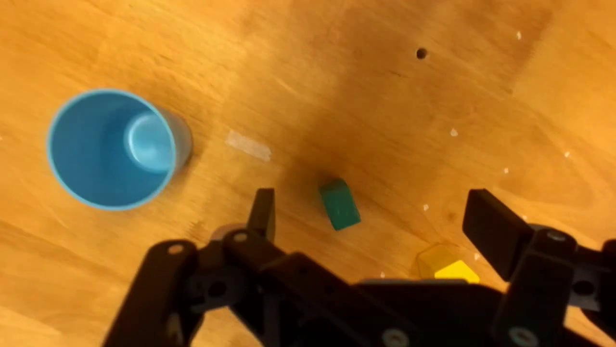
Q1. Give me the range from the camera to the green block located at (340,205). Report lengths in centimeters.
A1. ~27 cm.

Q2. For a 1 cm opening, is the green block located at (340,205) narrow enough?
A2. No.

